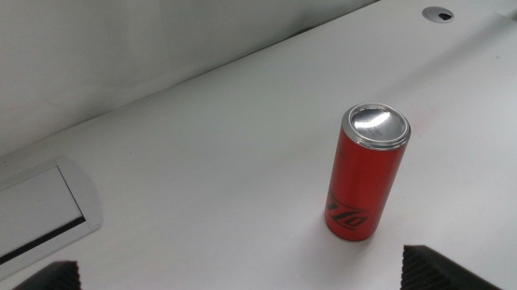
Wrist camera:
Can I get the width of the can?
~0.049 m.

I'd like the distance from the camera to the panel at x=25, y=211.
~0.448 m.

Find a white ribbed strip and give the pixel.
Can't see any white ribbed strip.

